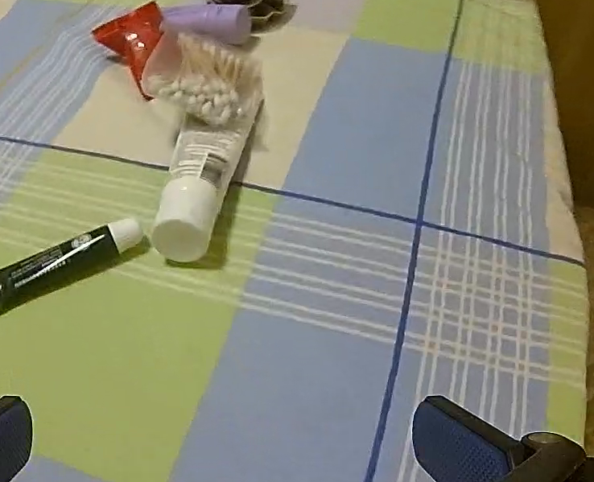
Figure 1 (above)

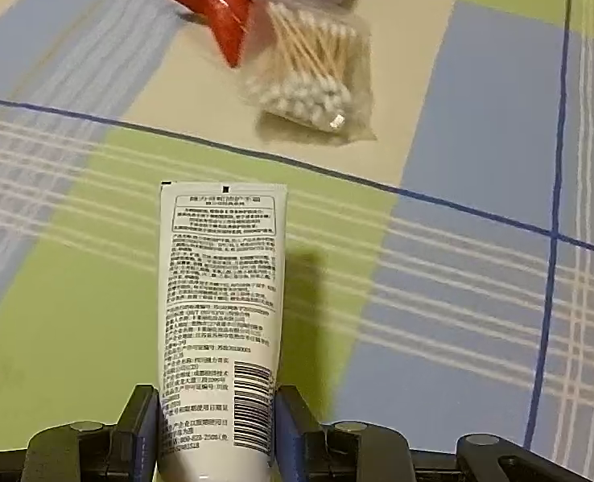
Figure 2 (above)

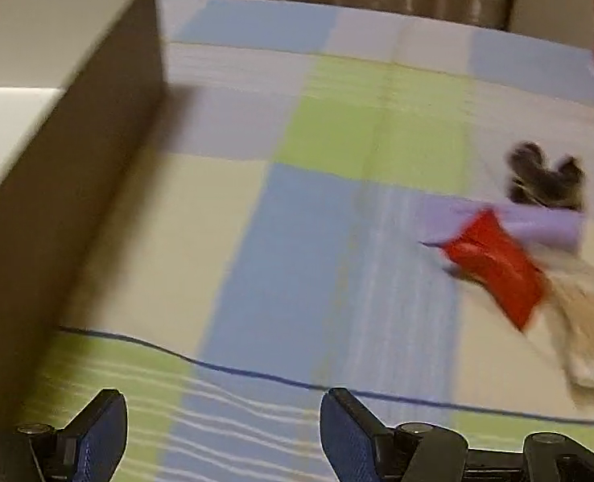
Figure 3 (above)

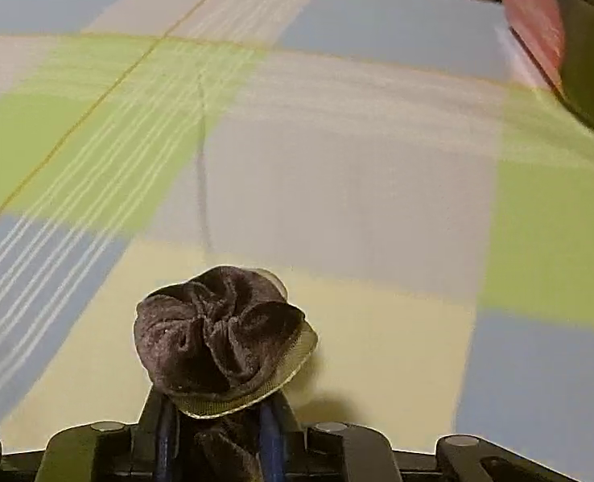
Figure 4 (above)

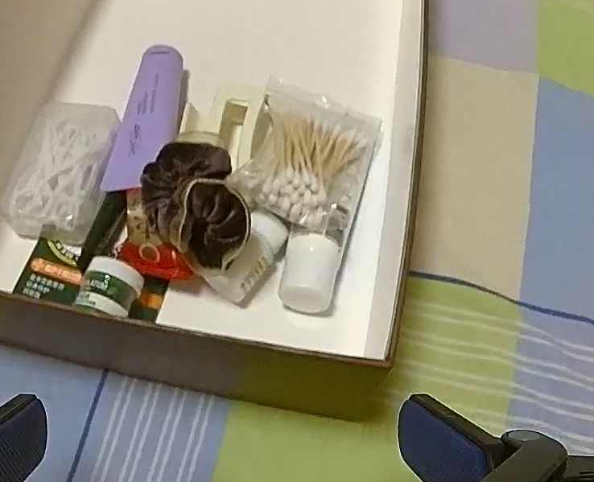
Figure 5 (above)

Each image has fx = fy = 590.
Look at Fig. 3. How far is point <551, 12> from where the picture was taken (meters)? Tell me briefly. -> Close to 1.064 m.
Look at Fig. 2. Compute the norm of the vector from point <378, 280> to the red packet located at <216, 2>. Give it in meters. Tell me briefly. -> Just about 0.182 m.
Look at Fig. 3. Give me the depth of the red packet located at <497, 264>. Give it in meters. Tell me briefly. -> Close to 0.348 m.
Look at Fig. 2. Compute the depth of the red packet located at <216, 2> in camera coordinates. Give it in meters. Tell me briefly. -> The depth is 0.316 m.
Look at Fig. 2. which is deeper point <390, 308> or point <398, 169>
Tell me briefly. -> Point <398, 169> is more distant.
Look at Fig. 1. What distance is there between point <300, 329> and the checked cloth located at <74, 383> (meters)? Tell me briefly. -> They're about 0.103 m apart.
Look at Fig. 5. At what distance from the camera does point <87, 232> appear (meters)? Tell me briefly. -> Approximately 0.336 m.
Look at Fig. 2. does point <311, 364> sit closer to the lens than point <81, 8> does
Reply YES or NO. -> YES.
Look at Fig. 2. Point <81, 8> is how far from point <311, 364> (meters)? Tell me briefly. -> 0.284 m or so.
